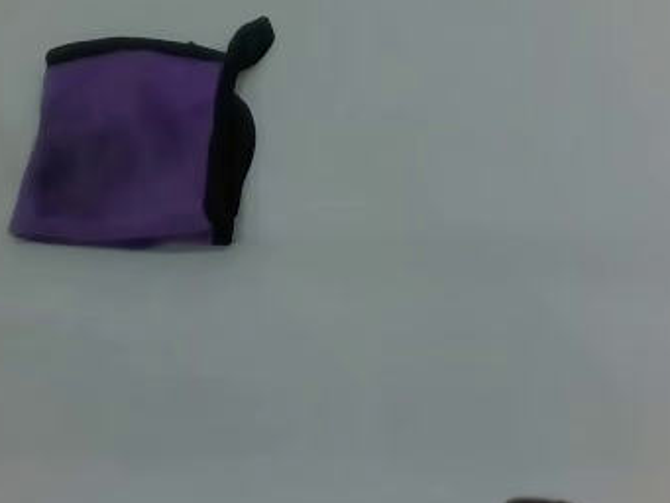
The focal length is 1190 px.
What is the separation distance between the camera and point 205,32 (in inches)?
24.83

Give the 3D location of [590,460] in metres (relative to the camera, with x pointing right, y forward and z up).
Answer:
(0.106, 0.510, -0.087)

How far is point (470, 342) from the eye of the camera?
1.766ft

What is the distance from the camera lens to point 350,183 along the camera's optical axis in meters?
0.583

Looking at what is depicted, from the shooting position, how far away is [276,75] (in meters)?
0.618

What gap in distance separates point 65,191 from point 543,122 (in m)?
0.237

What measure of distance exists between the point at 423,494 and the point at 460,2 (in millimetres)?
266

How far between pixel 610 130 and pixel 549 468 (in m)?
0.177

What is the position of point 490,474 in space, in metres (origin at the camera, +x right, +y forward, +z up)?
(0.064, 0.506, -0.093)

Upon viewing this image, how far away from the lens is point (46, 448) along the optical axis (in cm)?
51.3

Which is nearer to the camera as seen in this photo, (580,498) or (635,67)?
(580,498)

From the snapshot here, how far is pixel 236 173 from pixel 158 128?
4.9cm

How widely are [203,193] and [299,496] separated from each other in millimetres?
160

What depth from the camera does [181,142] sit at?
23.48 inches

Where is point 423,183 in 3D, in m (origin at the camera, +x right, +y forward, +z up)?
(0.043, 0.582, 0.033)

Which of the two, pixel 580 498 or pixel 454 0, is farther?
pixel 454 0

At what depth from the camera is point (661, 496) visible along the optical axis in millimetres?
502

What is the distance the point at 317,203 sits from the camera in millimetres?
578

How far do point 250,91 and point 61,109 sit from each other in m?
0.098

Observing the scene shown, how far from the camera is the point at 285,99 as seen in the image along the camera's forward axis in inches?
23.99
